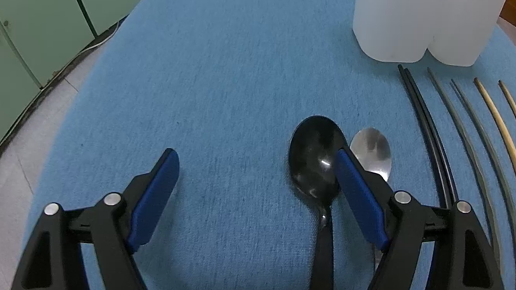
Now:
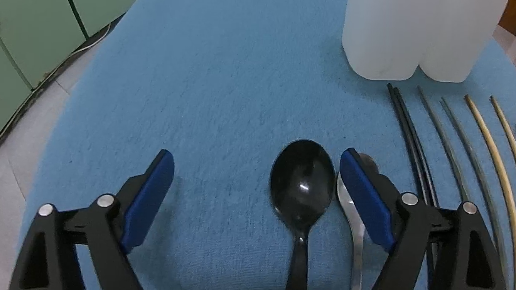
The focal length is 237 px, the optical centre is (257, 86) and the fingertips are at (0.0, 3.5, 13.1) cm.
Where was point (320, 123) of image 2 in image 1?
[334, 104]
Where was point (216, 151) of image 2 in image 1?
[231, 132]
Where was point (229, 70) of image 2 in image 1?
[240, 56]
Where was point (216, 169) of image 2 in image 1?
[230, 150]
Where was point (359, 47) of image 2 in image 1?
[370, 31]
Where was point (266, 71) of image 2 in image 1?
[278, 56]
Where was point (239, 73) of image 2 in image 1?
[251, 59]
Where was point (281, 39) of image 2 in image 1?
[292, 26]
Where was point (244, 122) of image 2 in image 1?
[258, 104]
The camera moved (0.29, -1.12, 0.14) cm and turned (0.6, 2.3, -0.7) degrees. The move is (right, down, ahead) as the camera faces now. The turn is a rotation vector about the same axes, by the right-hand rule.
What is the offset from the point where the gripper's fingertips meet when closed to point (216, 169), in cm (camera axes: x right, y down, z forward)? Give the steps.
Match in image 1: (230, 150)
Lens distortion: too large to triangulate
Depth ≈ 13.3 cm
Right of the camera ≈ -2.4 cm
Down from the camera ≈ 5.0 cm
Offset = (right, down, depth) - fingertips = (-2.4, 5.0, 13.3) - (0.0, 3.5, 13.1) = (-2.4, 1.5, 0.2) cm
Would the fingertips close on that exact spot? maybe
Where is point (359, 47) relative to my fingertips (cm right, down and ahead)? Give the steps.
Match in image 1: (370, 31)
Lens distortion: too large to triangulate
Depth ≈ 17.2 cm
Right of the camera ≈ 8.1 cm
Down from the camera ≈ -3.1 cm
Offset = (right, down, depth) - fingertips = (8.1, -3.1, 17.2) - (0.0, 3.5, 13.1) = (8.1, -6.6, 4.1) cm
Would the fingertips close on that exact spot? no
